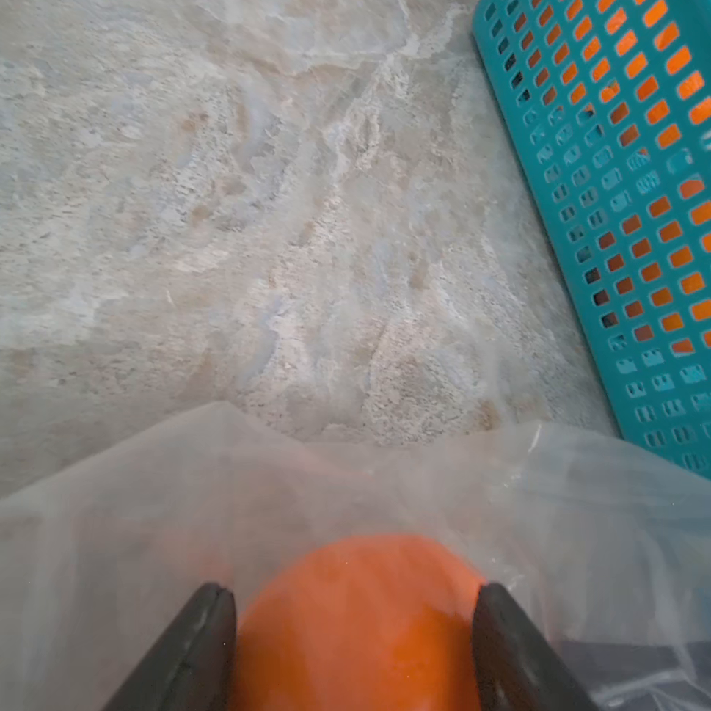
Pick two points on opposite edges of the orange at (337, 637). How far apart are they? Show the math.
Actual span ≈ 4.0 cm
Edges: (238, 637), (470, 637)
Apparent span = 470 - 238 = 232 px
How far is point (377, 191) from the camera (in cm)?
20.3
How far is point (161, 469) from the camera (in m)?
0.13
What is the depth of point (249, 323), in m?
0.15
